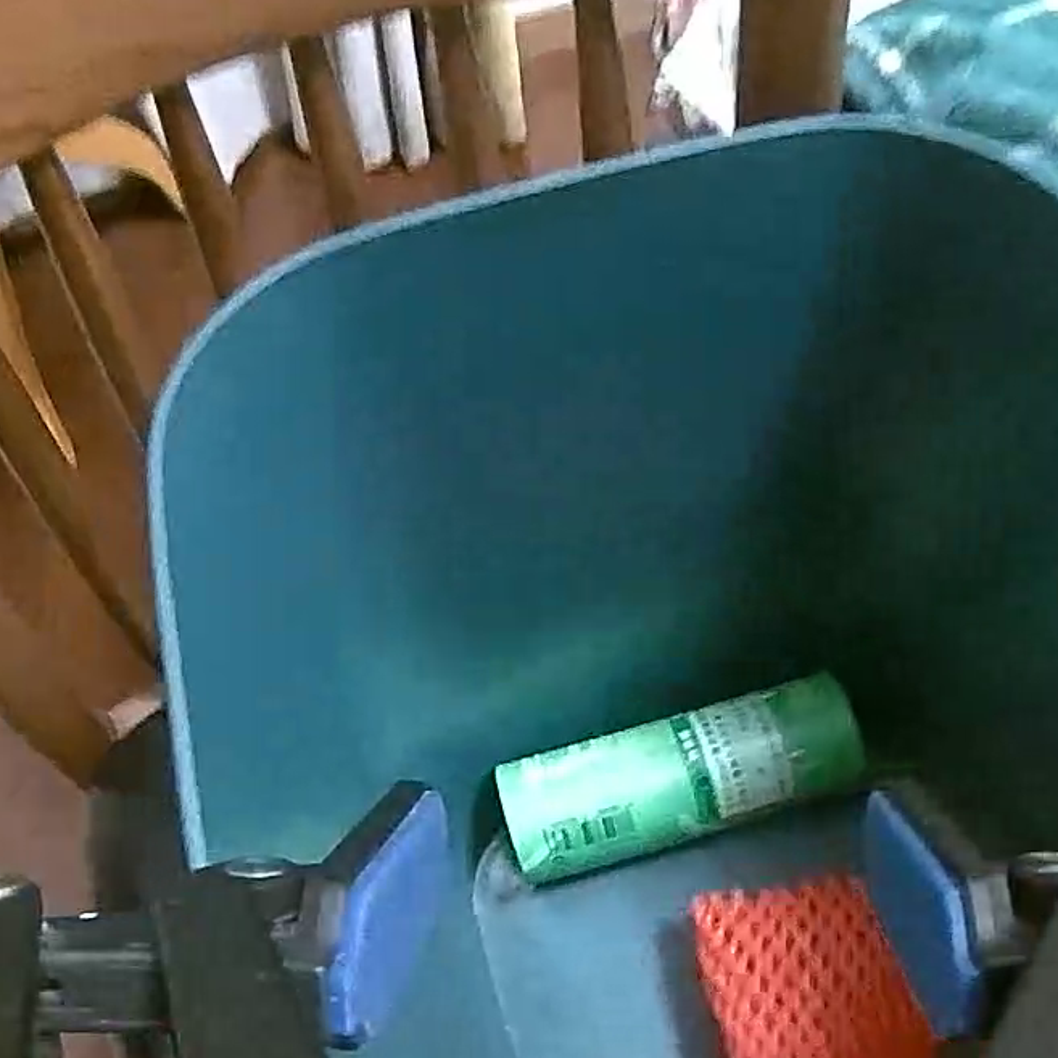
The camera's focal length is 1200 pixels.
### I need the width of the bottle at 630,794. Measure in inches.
1.9in.

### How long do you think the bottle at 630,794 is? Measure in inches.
5.4in.

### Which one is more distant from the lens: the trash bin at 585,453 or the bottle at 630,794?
The bottle.

